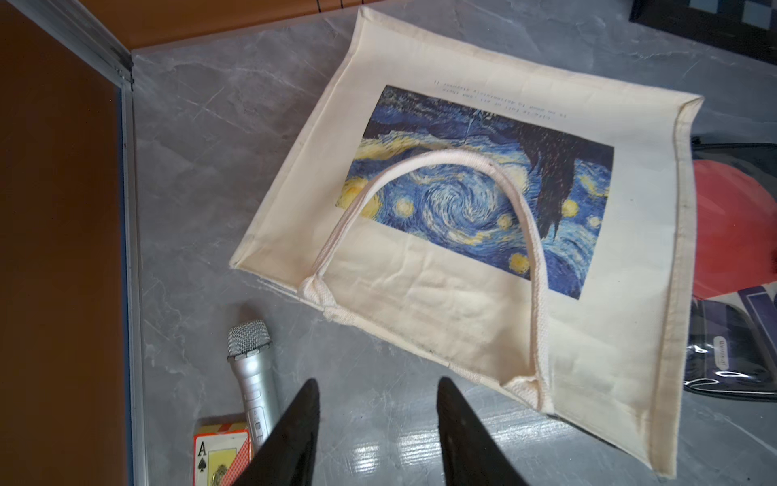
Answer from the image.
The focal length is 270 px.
Q: To get the silver microphone at (251, 365) out of the picture by the longest sideways route, do I slide it right or left?
A: right
Q: If something struck the silver microphone at (251, 365) on its right as seen in the photo, would the silver microphone at (251, 365) move toward the middle or the edge of the frame?
A: the edge
Q: If a wipe transition reveals the image starting from the right edge, is the gripper revealed before or after the card pack at (219, 454)?
A: before
